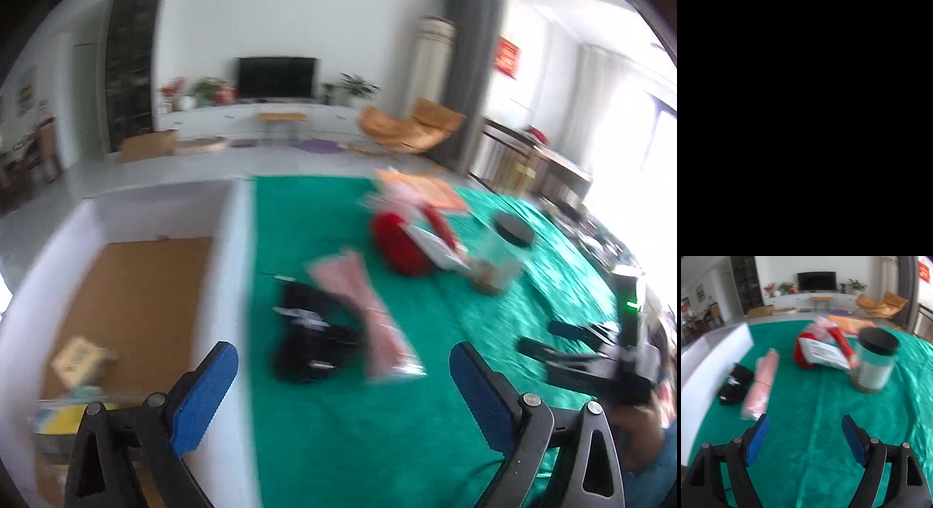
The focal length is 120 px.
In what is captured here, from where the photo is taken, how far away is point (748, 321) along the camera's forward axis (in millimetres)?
2453

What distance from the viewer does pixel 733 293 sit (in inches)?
107.78

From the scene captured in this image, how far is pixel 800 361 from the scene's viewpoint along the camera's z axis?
0.27 meters

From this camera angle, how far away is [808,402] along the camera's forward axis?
0.22 meters

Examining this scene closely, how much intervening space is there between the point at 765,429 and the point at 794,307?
3.02 m

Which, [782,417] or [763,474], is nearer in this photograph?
[763,474]

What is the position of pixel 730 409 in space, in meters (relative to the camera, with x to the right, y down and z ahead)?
(-0.171, 0.060, 0.224)

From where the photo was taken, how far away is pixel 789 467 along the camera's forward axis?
14.6 cm

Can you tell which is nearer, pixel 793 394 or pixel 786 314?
pixel 793 394

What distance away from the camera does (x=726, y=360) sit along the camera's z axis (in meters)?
0.28

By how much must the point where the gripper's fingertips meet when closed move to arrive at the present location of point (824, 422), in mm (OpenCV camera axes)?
(31, 28, 62)

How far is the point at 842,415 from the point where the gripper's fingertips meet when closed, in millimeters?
94

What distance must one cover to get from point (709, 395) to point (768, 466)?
0.23 meters

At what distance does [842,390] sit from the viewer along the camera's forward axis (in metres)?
0.23

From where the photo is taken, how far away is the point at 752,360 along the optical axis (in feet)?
1.10

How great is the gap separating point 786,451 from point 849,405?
5.26 inches

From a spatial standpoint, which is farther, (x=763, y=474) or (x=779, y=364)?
(x=779, y=364)

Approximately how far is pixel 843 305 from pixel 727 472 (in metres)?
2.95

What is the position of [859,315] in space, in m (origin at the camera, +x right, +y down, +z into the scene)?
(1.017, -1.287, 1.915)

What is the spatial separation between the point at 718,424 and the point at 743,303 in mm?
3777

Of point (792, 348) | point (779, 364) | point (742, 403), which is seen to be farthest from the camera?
point (792, 348)

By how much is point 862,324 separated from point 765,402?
432 millimetres

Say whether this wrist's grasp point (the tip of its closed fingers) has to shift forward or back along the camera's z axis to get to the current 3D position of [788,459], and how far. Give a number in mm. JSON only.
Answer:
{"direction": "forward", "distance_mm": 26}

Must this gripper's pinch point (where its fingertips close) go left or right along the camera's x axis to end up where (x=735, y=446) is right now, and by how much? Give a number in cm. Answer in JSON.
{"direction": "left", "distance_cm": 4.5}

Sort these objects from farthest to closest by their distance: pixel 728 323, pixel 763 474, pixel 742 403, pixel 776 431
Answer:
1. pixel 728 323
2. pixel 742 403
3. pixel 776 431
4. pixel 763 474

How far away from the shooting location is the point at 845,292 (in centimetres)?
207.0

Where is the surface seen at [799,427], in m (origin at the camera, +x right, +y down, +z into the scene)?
(-0.012, 0.075, 0.188)
